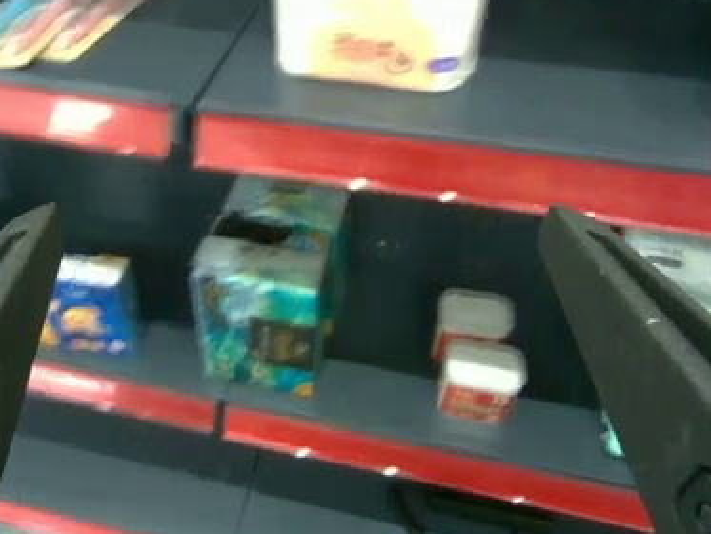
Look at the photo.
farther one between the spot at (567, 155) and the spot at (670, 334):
the spot at (567, 155)
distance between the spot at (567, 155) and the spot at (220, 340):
41 centimetres
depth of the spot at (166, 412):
73 centimetres
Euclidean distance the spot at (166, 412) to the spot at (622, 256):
70 centimetres
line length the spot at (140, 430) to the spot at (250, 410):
43 centimetres
